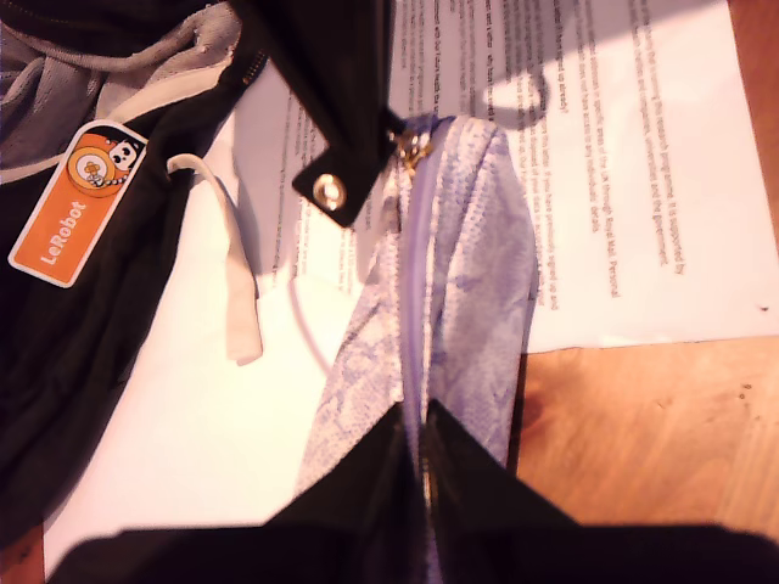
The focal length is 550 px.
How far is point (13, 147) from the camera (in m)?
0.317
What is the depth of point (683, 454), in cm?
17.4
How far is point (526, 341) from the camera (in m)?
0.205
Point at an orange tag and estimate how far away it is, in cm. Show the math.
Location: (99, 164)
Opposite edges: (36, 276), (120, 125)
Size in pixels = sqrt((120 - 36)^2 + (276 - 125)^2) = 173 px
Physical size ≈ 10.0 cm
Distance from the camera = focal length * physical size / size in pixels = 550 * 10.0 / 173 = 31.8 cm
